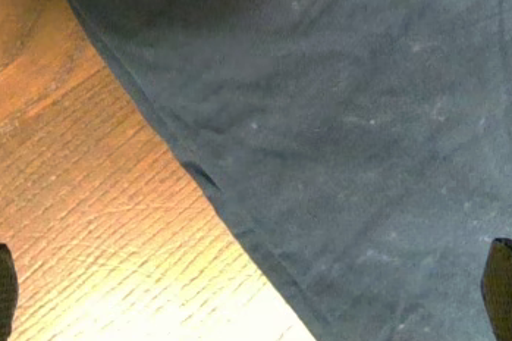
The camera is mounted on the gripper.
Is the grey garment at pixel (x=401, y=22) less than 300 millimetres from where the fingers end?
yes

